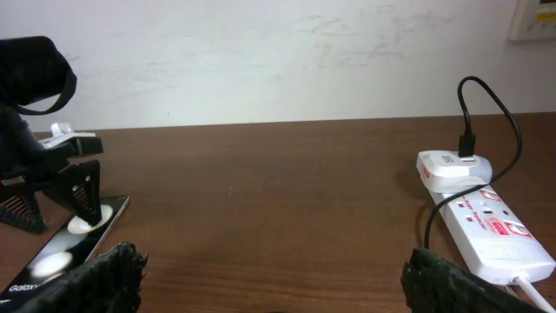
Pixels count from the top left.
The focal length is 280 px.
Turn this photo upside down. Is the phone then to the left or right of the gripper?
Right.

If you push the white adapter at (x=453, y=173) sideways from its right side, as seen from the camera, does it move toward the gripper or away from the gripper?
Toward the gripper.

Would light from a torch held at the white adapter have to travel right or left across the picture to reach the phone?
Left.

